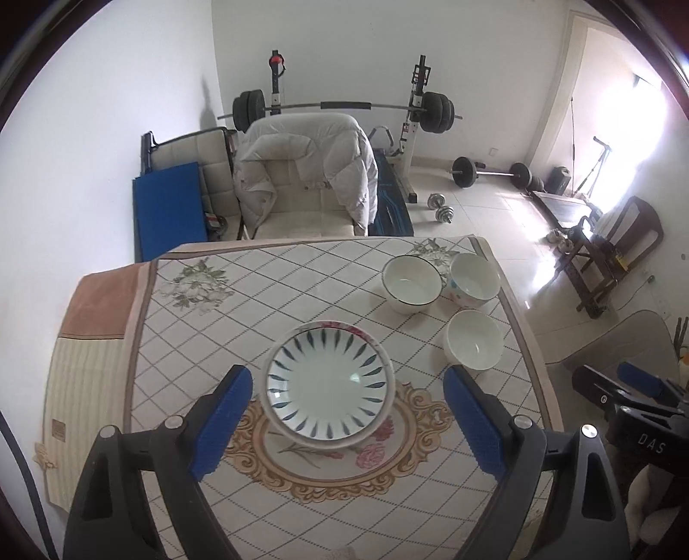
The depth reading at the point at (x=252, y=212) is 102 centimetres.
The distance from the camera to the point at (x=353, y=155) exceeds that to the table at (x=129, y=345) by 47 centimetres.
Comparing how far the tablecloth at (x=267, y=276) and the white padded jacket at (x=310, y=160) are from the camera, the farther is the white padded jacket.
